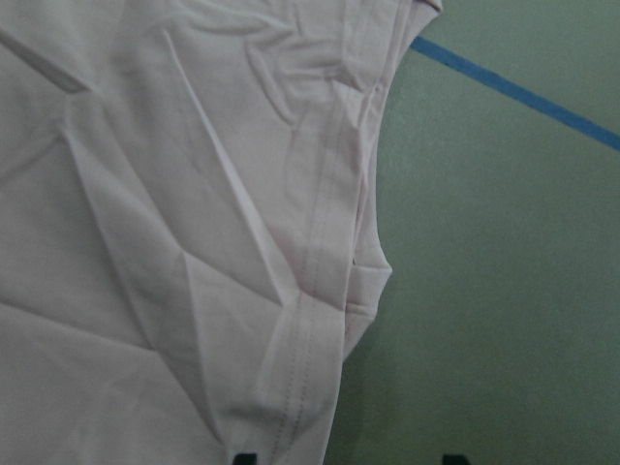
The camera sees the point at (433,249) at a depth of 21.4 centimetres.
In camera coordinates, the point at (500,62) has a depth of 25.5 centimetres.
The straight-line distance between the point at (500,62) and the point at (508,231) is 10.0 centimetres.
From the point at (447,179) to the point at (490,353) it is 8.6 centimetres.
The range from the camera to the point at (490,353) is 20.8 centimetres.
